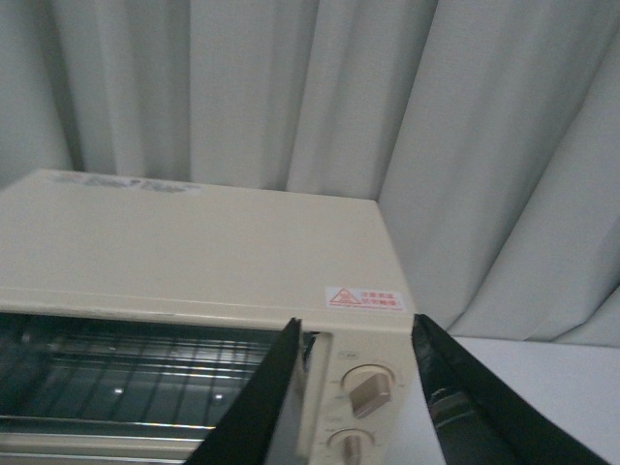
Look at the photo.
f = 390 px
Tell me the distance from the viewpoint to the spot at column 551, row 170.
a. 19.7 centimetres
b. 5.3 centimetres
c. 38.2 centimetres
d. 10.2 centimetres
c. 38.2 centimetres
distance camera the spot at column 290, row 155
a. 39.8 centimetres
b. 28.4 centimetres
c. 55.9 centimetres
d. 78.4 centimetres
a. 39.8 centimetres
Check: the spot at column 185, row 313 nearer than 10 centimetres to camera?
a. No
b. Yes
a. No
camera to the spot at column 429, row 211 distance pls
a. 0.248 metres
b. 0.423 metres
b. 0.423 metres
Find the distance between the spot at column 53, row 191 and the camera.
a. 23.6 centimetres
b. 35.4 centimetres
b. 35.4 centimetres
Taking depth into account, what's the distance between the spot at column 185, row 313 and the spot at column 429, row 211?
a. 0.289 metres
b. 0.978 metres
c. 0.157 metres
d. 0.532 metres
a. 0.289 metres
